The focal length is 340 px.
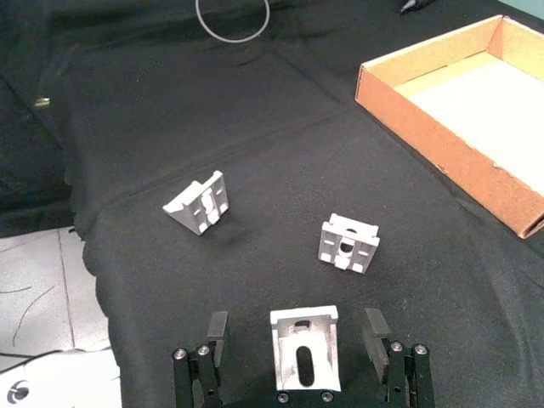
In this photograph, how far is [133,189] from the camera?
11.20 inches

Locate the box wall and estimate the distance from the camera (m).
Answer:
[442, 166], 0.282 m

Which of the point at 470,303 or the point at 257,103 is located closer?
the point at 470,303

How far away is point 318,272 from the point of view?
233 millimetres

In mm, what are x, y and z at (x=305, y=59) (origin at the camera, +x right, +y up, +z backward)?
(41, 173, -398)

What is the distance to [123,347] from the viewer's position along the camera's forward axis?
0.214 metres

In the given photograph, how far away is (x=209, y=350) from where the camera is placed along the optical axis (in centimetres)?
13.5

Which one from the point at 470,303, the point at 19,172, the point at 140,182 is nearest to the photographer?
the point at 470,303

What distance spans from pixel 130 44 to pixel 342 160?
32.2 cm

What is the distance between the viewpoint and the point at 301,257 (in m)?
0.241

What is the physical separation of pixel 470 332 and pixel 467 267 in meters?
0.046

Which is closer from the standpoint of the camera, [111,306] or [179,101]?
[111,306]

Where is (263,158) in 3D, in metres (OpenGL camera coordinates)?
(-0.007, 0.041, -0.300)

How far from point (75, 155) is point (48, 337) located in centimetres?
89.7

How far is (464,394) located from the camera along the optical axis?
7.33 inches

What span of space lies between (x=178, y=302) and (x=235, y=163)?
0.129 m

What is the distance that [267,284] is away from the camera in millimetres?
229

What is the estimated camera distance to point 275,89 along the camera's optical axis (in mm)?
363
